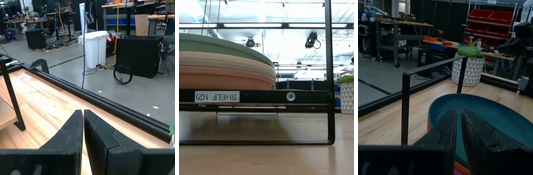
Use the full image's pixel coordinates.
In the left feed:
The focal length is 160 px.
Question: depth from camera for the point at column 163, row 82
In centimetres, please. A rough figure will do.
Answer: 235

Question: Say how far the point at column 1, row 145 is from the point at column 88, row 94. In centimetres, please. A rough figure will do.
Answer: 26

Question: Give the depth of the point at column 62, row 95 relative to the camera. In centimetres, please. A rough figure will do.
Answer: 51

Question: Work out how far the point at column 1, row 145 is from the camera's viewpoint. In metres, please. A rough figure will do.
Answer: 0.33

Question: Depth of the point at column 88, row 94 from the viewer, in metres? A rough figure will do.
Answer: 0.47

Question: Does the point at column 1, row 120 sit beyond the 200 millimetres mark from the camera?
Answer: Yes.

